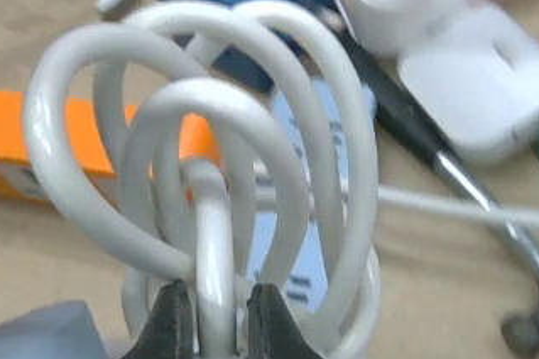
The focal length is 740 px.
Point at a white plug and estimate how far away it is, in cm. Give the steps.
Position in the image: (480, 75)
Opposite edges: (447, 28), (534, 137)
Apparent size = √((534 - 447)² + (137 - 28)²) = 139 px
Real size ≈ 6.3 cm
Distance = focal length × real size / apparent size = 740 × 6.3 / 139 = 33.5 cm
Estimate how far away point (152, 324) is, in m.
0.12
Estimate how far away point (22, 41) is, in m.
0.40
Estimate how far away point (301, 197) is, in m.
0.15
